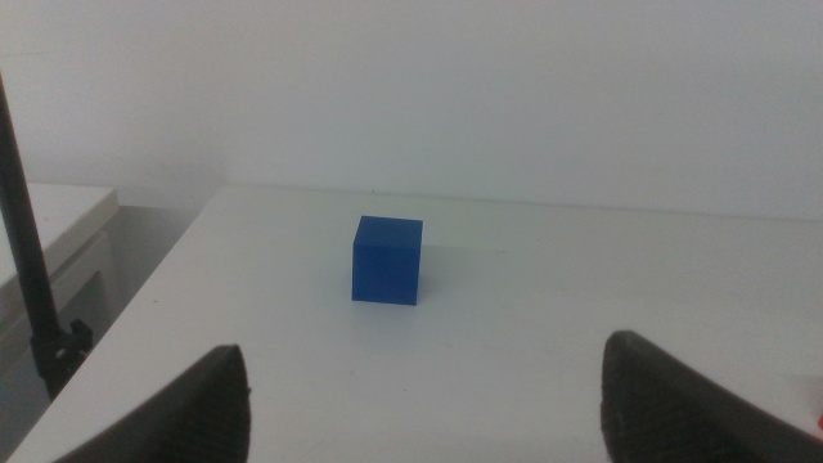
left or right for the black pole near (28,259)
a: left
b: right
a
How far is the black pole near (28,259) in front of your fingers, counting only the direction they point?
a: 30 centimetres
b: 21 centimetres
a
